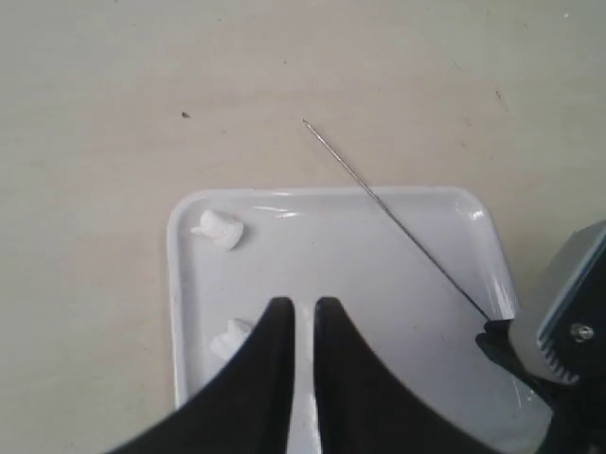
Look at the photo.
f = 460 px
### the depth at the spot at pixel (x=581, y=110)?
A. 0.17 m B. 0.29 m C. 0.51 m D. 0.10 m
C.

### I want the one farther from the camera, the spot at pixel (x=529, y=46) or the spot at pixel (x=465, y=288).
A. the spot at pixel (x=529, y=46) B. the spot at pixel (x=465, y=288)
A.

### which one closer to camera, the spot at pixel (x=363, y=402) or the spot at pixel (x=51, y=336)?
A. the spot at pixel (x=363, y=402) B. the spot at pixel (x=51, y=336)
A.

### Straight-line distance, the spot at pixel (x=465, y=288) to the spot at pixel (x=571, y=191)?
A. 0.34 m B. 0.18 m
B.

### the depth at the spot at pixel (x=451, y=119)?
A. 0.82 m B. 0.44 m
B.

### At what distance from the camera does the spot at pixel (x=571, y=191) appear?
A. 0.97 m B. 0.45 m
B.

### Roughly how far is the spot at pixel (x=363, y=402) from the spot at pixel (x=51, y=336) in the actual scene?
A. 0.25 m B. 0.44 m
A.

